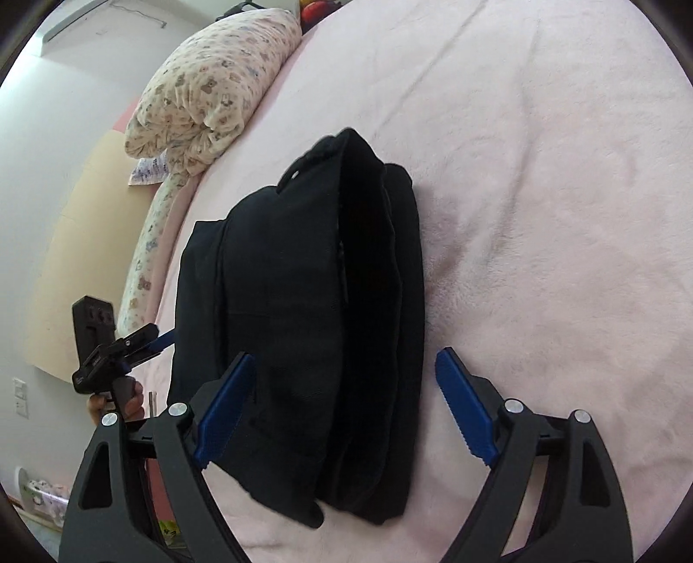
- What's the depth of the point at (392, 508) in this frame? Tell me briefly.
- The distance between the lens and the point at (392, 508) is 8.4 centimetres.
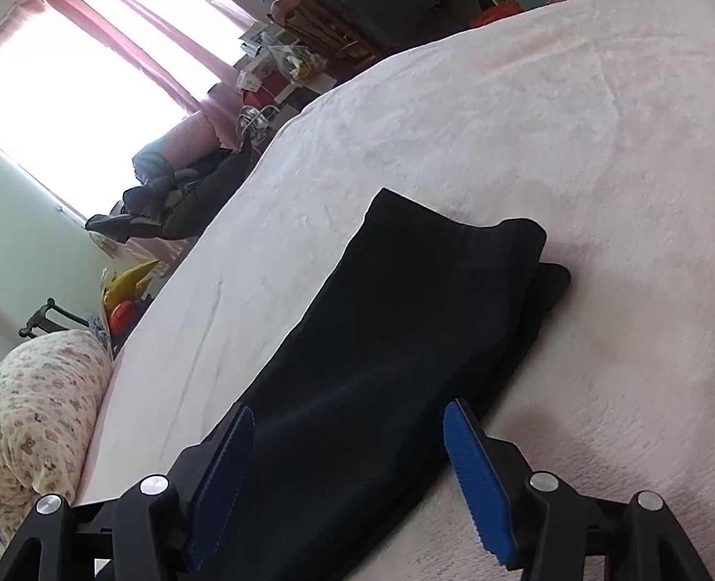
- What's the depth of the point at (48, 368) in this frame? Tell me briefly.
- The distance between the lens and the point at (48, 368) is 78.6 centimetres.
